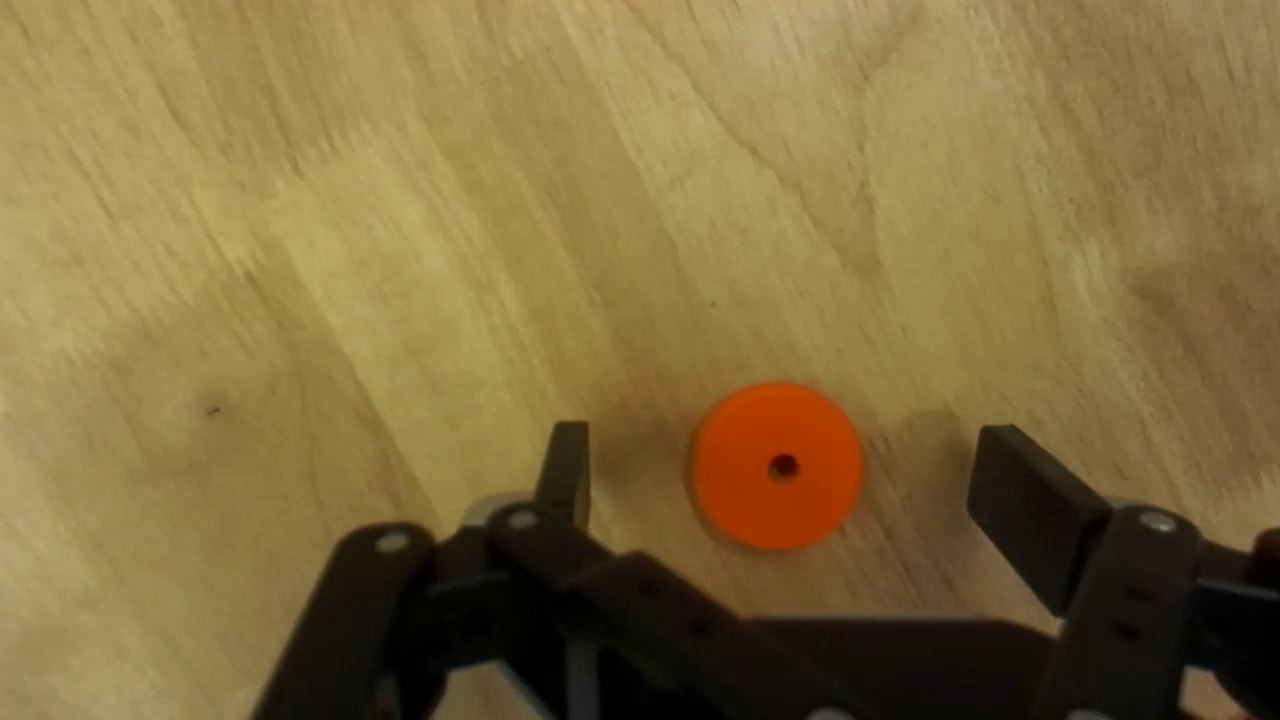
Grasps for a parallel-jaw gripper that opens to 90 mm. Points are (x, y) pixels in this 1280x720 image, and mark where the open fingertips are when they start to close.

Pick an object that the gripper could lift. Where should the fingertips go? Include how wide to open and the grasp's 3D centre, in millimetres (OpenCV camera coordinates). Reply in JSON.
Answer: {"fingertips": [[667, 540], [879, 379]], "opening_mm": 60, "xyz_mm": [29, 22, 165]}

